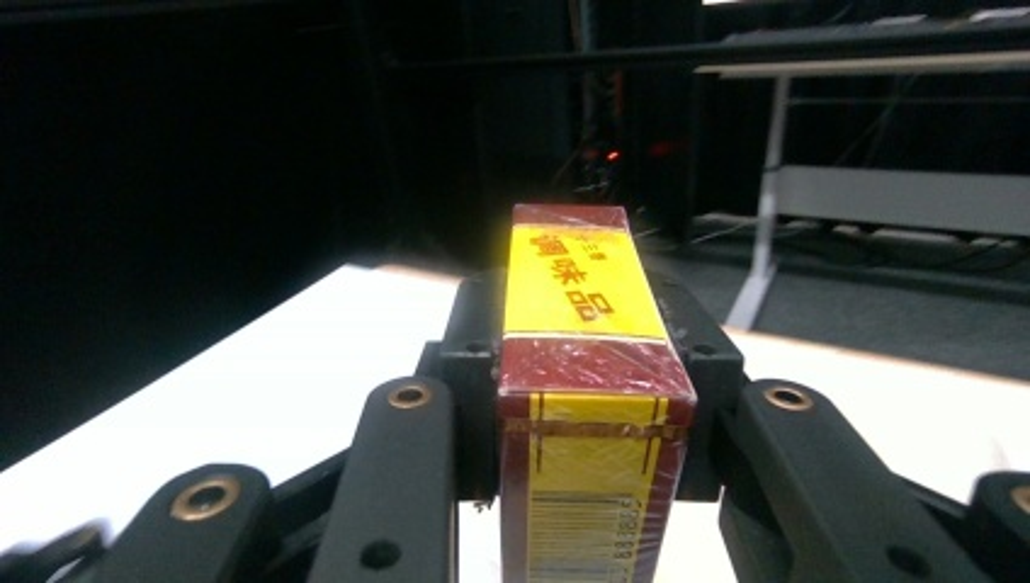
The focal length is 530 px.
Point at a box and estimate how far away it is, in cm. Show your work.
Location: (596, 392)
Endpoints: (499, 393), (693, 393)
Span in pixels = 693 - 499 = 194 px
Physical span ≈ 2.4 cm
Distance = focal length * physical span / span in pixels = 530 * 2.4 / 194 = 6.6 cm
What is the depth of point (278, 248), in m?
1.338
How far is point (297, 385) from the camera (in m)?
0.474
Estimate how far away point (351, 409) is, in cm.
43.7
